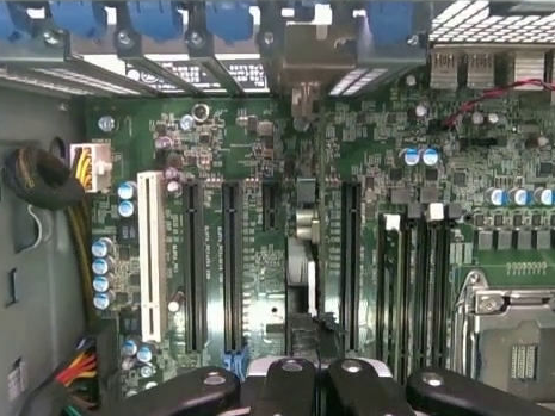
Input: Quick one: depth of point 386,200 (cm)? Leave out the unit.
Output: 24.5
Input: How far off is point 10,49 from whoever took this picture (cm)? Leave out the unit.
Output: 13.3
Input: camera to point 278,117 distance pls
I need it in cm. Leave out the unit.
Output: 24.1
